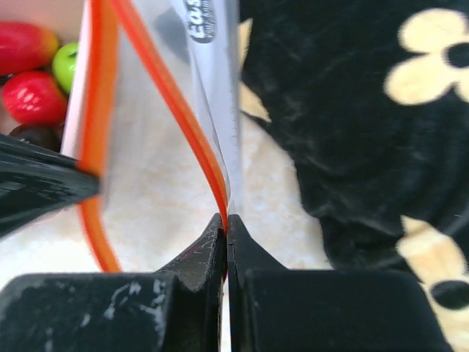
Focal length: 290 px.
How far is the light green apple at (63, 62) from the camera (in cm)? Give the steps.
Actual span ≈ 5.8 cm
Endpoints: (61, 86), (66, 44)
Span in the image = √((66 − 61)² + (86 − 44)²) = 42 px
Distance = focal length × actual span ÷ span in the image = 290 × 5.8 ÷ 42 = 40.0 cm
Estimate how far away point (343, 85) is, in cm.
26.8
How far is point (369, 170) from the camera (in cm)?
27.1
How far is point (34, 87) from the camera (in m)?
0.370
